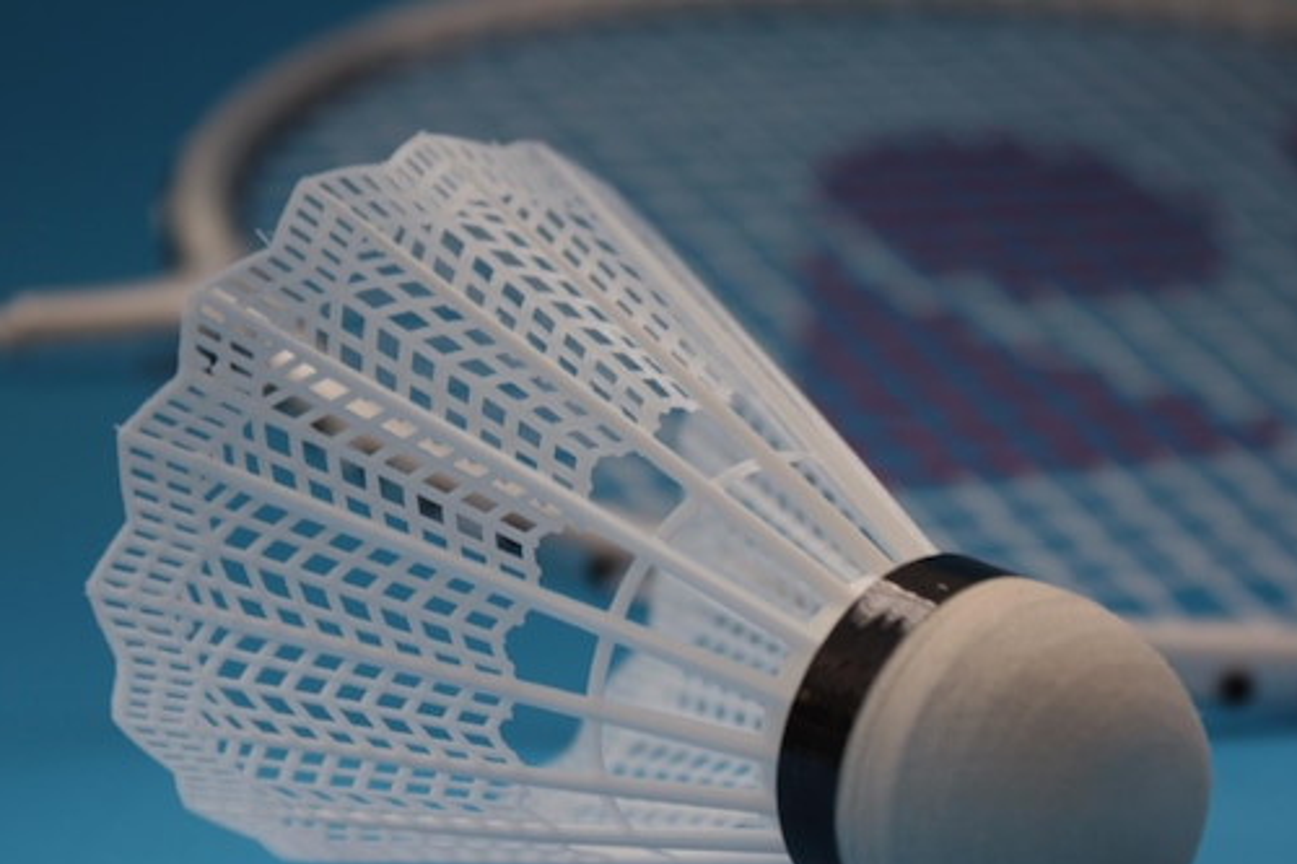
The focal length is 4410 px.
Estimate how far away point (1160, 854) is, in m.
0.292
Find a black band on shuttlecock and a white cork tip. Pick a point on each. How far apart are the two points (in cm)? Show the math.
Black band on shuttlecock: pixel (846, 699), depth ≈ 29.1 cm
White cork tip: pixel (1020, 779), depth ≈ 28.6 cm
Offset in the image plane ≈ 1.2 cm
Depth offset = 29.1 − 28.6 = 0.5 cm
Distance = √(offset in the image plane² + depth offset²) = √(1.2² + 0.5²) = 1.3 cm
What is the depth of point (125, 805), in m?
0.357
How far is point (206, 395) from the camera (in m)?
0.305
